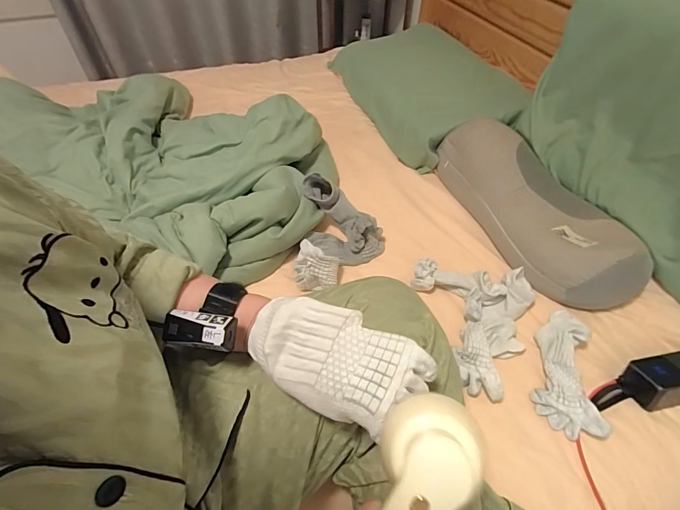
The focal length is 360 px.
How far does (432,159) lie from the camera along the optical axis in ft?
2.804

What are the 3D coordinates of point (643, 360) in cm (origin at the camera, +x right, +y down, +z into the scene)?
(43.9, 15.3, 51.6)

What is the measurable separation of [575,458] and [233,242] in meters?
0.614

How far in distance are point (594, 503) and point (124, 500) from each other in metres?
0.527

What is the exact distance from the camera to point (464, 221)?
2.424 ft

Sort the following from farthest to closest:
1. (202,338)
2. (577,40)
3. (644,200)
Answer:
(577,40) → (644,200) → (202,338)

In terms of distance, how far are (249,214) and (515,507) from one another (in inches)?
22.21

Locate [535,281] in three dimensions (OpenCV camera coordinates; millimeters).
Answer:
(336, 45, 612)

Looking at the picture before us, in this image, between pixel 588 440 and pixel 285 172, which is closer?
pixel 588 440

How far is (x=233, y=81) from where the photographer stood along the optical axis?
119.4 cm

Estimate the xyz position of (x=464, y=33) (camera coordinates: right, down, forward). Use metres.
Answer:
(0.402, -0.717, 1.152)

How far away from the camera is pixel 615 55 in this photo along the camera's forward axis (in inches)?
25.63

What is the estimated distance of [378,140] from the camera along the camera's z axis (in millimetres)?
985

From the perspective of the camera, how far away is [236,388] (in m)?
0.378

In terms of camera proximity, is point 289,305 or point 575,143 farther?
point 575,143

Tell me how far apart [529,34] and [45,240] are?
111.5 centimetres

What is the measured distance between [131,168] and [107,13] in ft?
3.712

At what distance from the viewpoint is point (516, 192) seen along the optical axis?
0.688 meters

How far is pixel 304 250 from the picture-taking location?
2.034 feet

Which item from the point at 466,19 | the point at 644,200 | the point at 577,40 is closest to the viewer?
the point at 644,200

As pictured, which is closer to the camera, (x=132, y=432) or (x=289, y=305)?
(x=132, y=432)

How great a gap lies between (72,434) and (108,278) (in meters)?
0.114

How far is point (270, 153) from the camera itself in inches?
29.44
